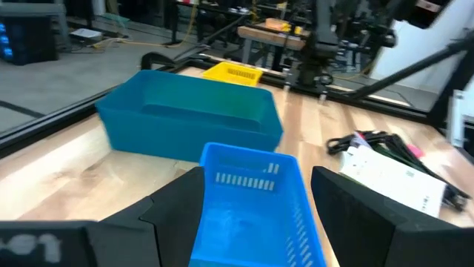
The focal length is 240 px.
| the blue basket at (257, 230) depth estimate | 263 mm |
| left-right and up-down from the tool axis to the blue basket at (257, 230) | 10 mm right / 131 mm down |
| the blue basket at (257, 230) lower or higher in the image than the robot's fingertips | lower |
